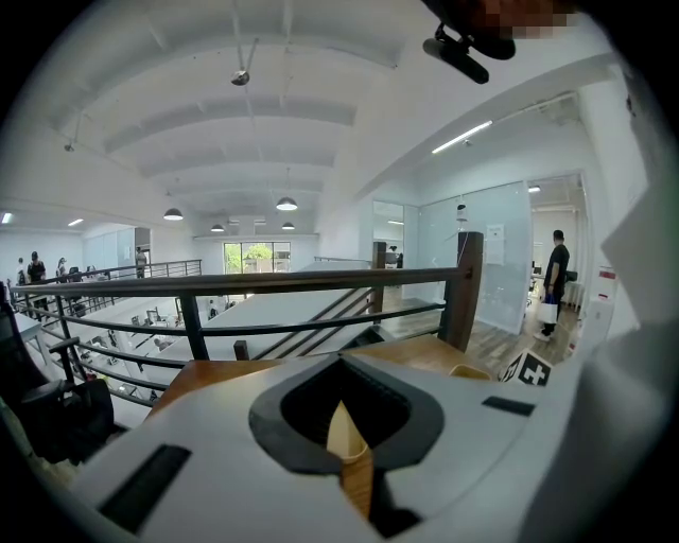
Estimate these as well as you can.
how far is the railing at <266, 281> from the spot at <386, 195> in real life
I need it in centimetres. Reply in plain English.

Approximately 374 centimetres.

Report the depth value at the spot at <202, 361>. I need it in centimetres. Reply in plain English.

43 centimetres, roughly.

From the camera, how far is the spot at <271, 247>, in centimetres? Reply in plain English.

Estimated at 506 centimetres.

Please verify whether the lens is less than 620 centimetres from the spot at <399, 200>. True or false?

True.

